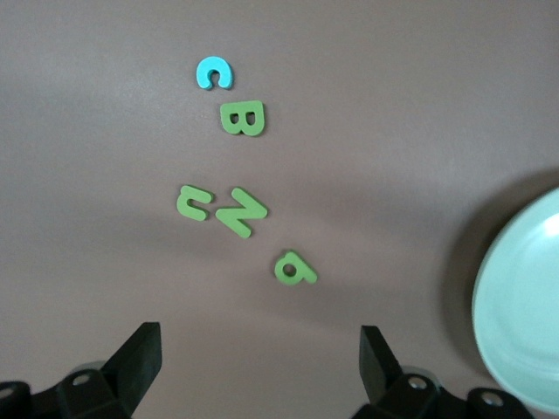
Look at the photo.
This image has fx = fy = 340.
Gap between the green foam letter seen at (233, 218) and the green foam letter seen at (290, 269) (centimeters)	3 centimetres
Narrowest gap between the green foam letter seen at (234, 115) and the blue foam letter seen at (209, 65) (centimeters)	1 centimetre
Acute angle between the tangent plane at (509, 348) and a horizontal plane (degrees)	22 deg
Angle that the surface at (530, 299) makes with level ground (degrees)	1 deg
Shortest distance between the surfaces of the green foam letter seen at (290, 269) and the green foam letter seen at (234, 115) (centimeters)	9 centimetres
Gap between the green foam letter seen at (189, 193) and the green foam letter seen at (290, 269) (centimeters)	7 centimetres
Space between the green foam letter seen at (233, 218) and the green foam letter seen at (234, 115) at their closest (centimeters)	4 centimetres
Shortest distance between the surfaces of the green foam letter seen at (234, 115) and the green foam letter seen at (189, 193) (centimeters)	5 centimetres
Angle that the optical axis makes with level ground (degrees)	80 deg
